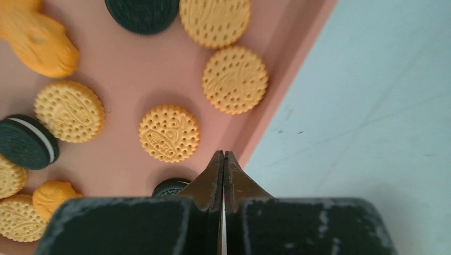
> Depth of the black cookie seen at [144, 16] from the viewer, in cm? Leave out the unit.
14.9
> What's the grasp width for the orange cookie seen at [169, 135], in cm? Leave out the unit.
4.6
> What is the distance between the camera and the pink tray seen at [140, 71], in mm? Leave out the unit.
172
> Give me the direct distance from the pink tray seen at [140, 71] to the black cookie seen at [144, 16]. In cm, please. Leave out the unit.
4.0
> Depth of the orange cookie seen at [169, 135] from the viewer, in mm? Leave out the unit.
176
